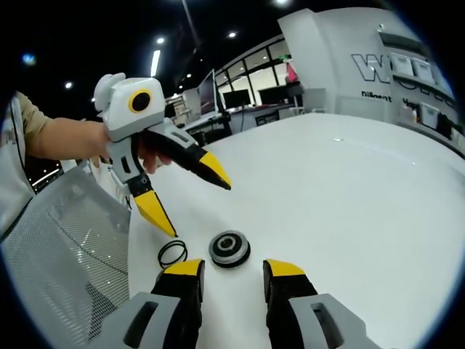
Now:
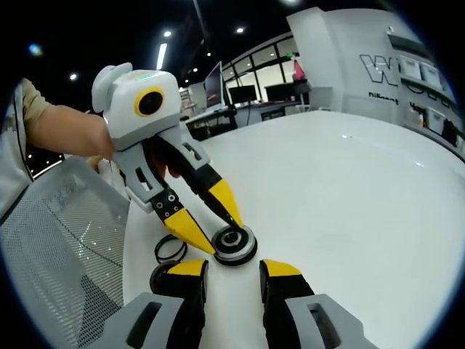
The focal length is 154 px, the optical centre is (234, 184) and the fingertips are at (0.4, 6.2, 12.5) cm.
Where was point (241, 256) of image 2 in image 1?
[235, 259]
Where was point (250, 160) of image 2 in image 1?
[244, 167]
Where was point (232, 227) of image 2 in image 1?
[227, 233]
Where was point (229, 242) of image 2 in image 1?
[224, 247]
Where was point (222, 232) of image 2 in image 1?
[218, 238]
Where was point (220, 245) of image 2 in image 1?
[217, 249]
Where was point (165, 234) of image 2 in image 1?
[166, 240]
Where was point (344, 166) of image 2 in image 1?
[336, 169]
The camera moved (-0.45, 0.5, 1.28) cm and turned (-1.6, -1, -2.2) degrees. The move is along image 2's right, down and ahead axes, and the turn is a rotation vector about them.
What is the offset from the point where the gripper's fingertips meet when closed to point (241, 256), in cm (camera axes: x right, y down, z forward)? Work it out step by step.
Match in image 1: (235, 259)
Lens distortion: small
Without the rotation = (235, 259) rotated by (1.6, 1, 2.2) degrees = (235, 254)
Shift in x = 235 − 241 = -6 px, too small to triangulate
Estimated depth ≈ 12.1 cm
Right of the camera ≈ 0.6 cm
Down from the camera ≈ 6.1 cm
From the fingertips = (right, down, depth) − fingertips = (0.6, 6.1, 12.1) − (0.4, 6.2, 12.5) = (0.2, -0.1, -0.4) cm
If I closed now, would that point be between the fingertips? yes
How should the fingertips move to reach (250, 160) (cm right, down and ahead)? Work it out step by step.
Match in image 1: (244, 167)
Lens distortion: small
Without the rotation = (244, 167) rotated by (1.6, 1, 2.2) degrees = (247, 163)
Shift in x = 247 − 250 = -3 px, too small to triangulate
Estimated depth ≈ 33.0 cm
Right of the camera ≈ 3.4 cm
Down from the camera ≈ -5.3 cm
From the fingertips = (right, down, depth) − fingertips = (3.4, -5.3, 33.0) − (0.4, 6.2, 12.5) = (3.0, -11.5, 20.5) cm
If I closed now, would that point be between the fingertips? no
